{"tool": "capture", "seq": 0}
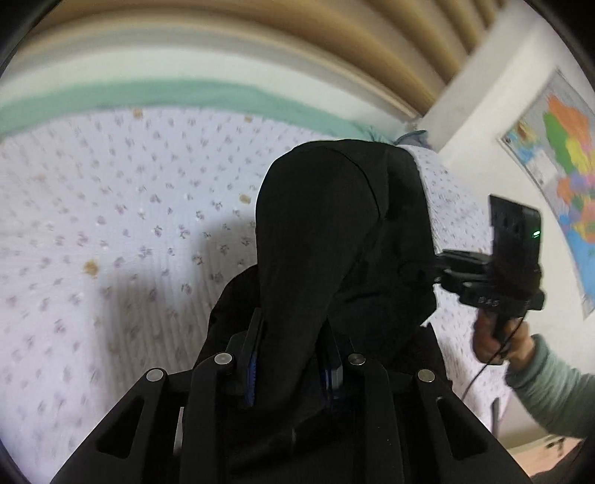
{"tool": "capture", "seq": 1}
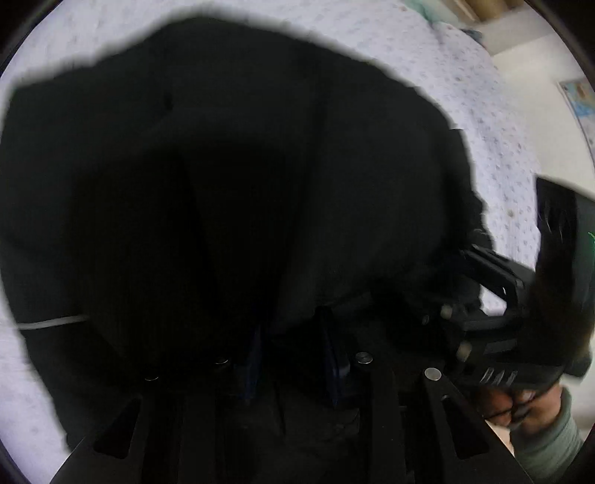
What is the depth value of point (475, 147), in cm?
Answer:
About 36.8 cm.
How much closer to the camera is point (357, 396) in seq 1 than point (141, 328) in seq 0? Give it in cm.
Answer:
14.1 cm.
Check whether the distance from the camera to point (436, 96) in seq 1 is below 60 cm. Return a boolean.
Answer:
True
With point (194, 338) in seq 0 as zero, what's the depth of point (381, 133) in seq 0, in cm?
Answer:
About 50.4 cm.
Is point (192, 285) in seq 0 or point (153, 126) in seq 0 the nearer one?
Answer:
Point (192, 285) in seq 0.
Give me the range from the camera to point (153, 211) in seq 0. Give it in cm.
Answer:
About 27.2 cm.
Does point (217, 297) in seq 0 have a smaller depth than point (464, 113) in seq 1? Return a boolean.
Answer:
True
